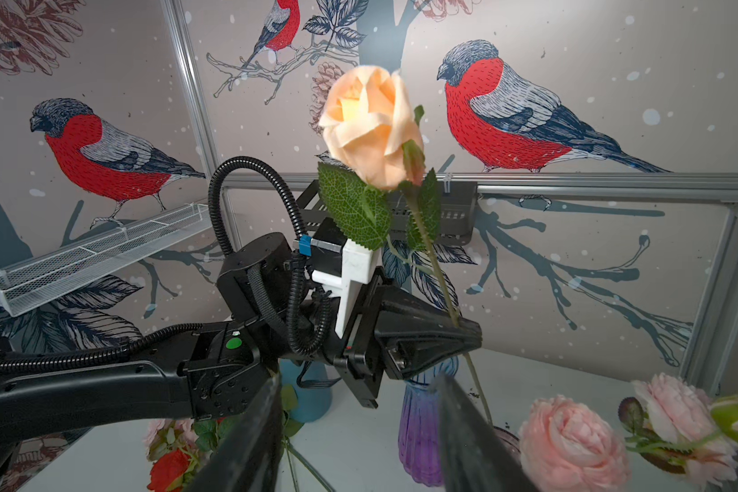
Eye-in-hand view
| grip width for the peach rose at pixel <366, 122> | 41 millimeters |
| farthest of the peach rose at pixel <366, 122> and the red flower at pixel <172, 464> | the red flower |
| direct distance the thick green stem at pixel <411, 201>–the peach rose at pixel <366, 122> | 49 millimeters |
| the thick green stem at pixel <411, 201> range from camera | 162 millimeters |
